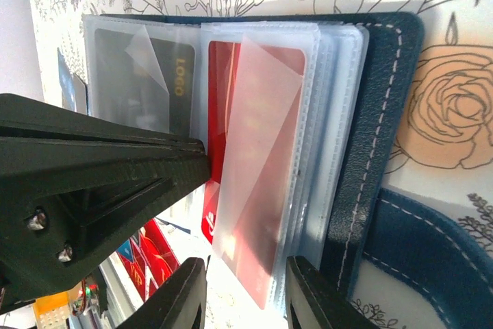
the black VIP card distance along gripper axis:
6.4cm
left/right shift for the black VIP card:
Left: 5.7cm
